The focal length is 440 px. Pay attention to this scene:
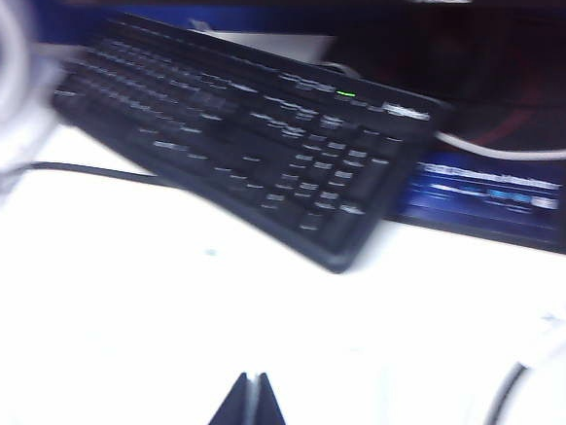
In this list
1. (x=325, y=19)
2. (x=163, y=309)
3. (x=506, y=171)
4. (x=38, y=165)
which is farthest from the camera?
(x=38, y=165)

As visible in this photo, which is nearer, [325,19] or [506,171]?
[506,171]

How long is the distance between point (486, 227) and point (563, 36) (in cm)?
18.5

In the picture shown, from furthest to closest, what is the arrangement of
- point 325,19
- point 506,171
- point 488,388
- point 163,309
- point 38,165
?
point 38,165 > point 325,19 > point 163,309 > point 506,171 > point 488,388

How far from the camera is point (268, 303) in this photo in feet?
1.099

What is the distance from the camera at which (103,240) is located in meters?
0.416

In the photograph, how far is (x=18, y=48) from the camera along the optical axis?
1.683 feet

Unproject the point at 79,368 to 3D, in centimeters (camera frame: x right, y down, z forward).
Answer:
(-16.1, 12.3, 35.7)

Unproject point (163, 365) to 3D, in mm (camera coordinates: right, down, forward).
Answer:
(-89, 114, 337)

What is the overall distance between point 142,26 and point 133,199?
8.82 inches

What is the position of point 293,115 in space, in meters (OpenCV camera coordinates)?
(0.009, -0.082, 0.369)

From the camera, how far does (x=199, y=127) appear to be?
1.333 ft

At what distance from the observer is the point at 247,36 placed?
501 mm

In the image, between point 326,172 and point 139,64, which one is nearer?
point 326,172

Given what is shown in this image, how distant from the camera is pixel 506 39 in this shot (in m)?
0.296

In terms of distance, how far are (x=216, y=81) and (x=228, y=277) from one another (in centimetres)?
19.2

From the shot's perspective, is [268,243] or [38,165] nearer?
[268,243]

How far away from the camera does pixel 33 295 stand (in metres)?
0.408

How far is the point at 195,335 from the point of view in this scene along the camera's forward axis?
341 mm

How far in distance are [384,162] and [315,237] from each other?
74 millimetres

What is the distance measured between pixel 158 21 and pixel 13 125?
223mm

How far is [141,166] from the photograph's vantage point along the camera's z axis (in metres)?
0.426

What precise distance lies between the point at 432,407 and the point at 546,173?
0.180 m
